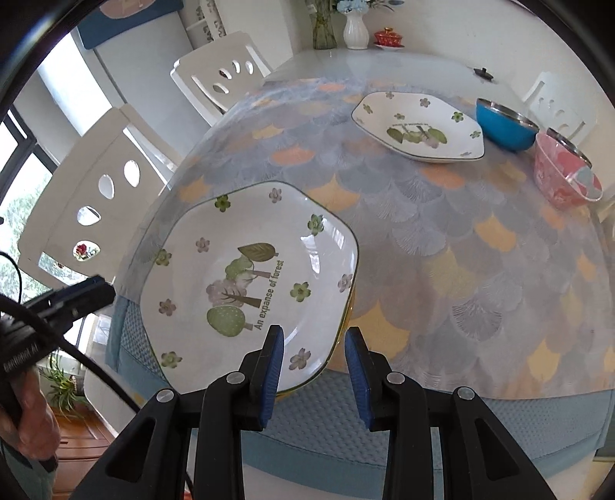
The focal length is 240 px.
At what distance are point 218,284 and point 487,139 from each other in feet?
1.465

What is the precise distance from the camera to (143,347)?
20.8 cm

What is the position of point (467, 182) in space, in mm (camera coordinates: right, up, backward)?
(196, 113, -231)

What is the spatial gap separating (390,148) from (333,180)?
8.8 centimetres

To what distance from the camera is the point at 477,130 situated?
0.746ft

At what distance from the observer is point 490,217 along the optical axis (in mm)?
207

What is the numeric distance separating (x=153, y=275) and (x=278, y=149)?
9.05 inches

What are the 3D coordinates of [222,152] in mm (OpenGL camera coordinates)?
(-136, 190, -321)

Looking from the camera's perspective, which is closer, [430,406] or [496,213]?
[430,406]

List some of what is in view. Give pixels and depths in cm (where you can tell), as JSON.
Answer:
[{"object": "table", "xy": [442, 238], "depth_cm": 20.6}, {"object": "blue bowl", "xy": [505, 125]}, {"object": "red lidded cup", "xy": [388, 38]}, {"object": "pink bowl", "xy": [567, 177]}]

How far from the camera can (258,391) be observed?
0.230 feet

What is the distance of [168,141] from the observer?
32.29 inches

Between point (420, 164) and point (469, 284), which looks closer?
point (469, 284)

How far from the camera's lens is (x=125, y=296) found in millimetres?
239

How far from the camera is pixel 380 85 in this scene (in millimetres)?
368

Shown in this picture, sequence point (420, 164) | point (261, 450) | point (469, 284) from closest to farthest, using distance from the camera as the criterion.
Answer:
point (261, 450) < point (469, 284) < point (420, 164)

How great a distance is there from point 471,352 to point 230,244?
243 millimetres

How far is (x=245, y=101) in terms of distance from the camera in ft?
1.360
